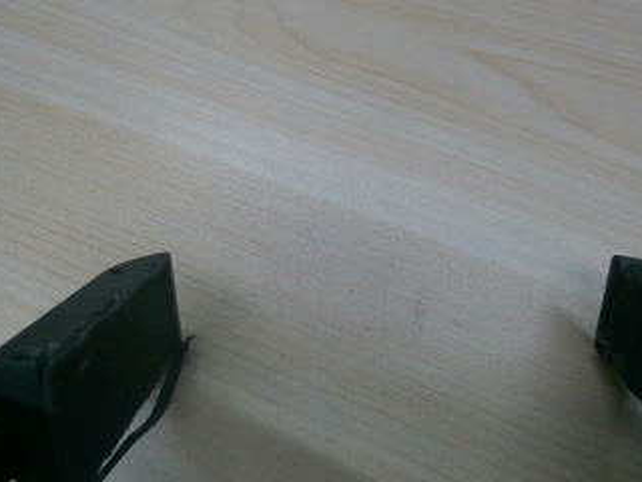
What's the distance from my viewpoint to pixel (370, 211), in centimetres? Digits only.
11.3
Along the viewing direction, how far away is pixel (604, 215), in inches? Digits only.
4.3
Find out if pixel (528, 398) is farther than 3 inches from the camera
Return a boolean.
true
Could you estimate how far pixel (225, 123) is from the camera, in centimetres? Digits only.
12.9
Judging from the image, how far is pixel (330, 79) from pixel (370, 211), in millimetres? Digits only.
48
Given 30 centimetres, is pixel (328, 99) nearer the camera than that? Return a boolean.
true
